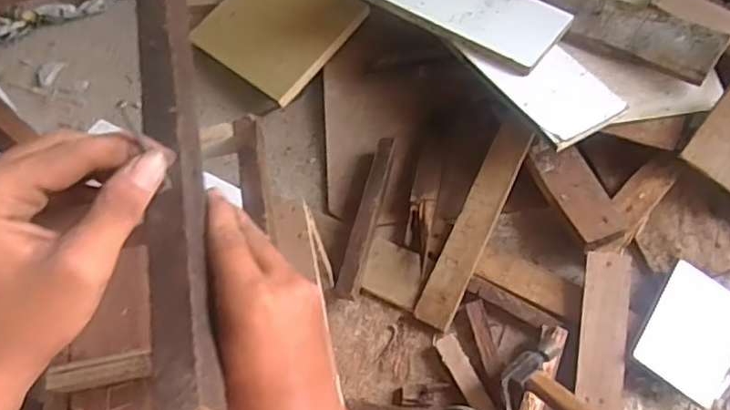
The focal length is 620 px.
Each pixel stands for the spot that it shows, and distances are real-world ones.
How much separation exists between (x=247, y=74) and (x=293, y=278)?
66.0 centimetres

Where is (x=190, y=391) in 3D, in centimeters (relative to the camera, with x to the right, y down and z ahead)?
(-7.6, 8.1, 27.9)

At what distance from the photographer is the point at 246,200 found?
586mm

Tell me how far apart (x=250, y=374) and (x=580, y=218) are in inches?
21.32

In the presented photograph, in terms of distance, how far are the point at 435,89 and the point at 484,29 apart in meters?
0.105

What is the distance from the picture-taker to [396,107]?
87.5 cm

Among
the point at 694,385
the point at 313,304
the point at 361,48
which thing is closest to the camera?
the point at 313,304

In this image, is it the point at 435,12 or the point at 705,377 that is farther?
the point at 435,12

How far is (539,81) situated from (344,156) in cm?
28.1

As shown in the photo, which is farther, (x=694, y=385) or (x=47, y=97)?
(x=47, y=97)

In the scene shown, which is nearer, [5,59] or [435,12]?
[435,12]

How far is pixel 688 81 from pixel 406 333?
0.479 meters

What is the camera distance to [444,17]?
828 millimetres

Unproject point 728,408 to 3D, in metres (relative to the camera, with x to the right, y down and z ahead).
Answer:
(0.421, 0.236, 0.695)

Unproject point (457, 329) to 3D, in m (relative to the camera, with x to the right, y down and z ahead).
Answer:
(0.113, 0.150, 0.749)

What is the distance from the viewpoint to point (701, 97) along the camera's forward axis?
76.5cm

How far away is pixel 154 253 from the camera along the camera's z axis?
31.4cm

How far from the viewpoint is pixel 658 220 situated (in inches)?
29.75

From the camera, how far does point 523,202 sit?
813mm

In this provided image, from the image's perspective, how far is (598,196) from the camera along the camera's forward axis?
745 millimetres

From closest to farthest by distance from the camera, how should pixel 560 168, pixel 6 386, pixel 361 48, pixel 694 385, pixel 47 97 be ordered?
pixel 6 386, pixel 694 385, pixel 560 168, pixel 361 48, pixel 47 97

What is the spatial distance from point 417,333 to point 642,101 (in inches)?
16.25

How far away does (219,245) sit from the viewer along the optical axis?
32.9 centimetres
